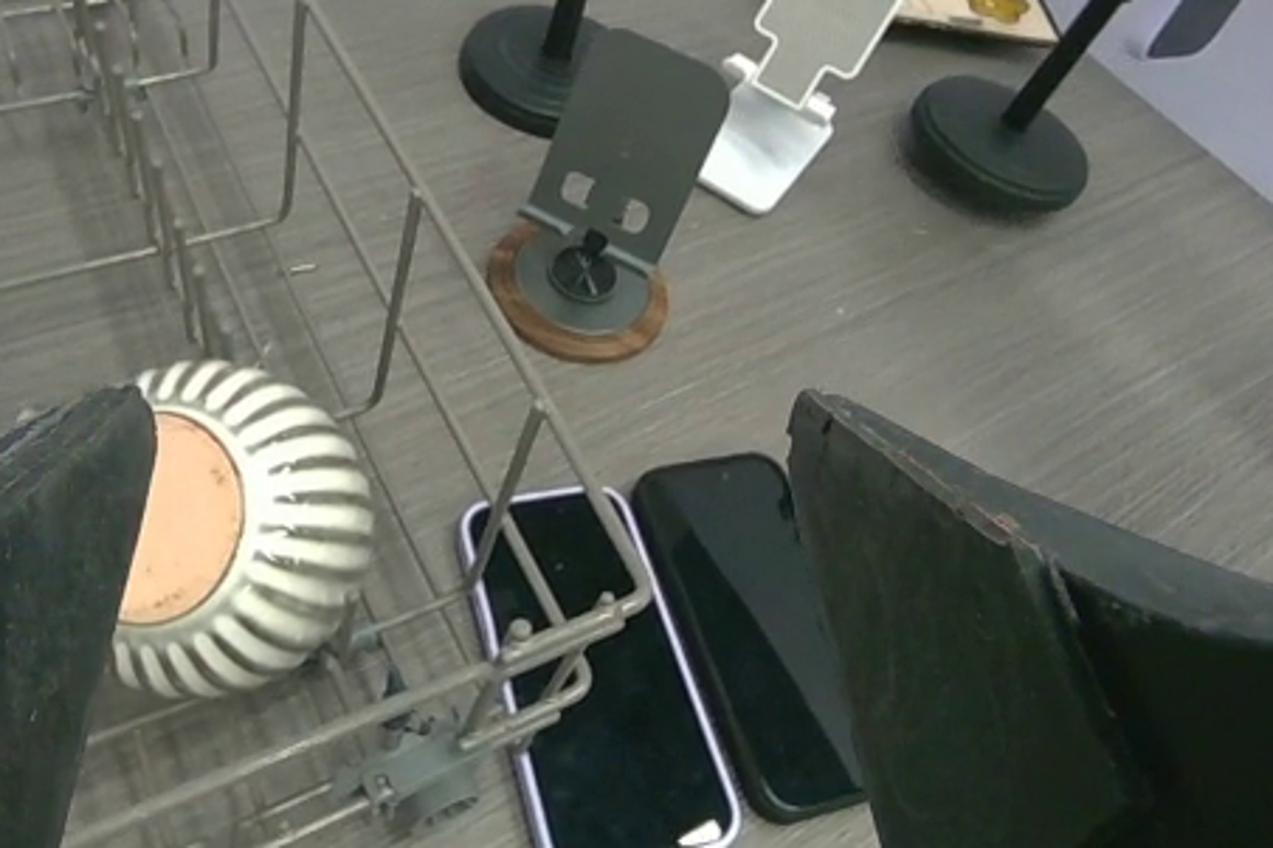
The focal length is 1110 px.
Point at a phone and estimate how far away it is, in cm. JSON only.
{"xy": [719, 519], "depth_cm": 47.9}
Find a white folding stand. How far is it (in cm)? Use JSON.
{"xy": [832, 7], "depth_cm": 61.2}
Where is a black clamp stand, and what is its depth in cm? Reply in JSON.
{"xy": [525, 49], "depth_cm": 65.9}
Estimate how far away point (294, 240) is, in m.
0.553
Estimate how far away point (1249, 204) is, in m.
0.731
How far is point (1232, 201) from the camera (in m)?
0.730
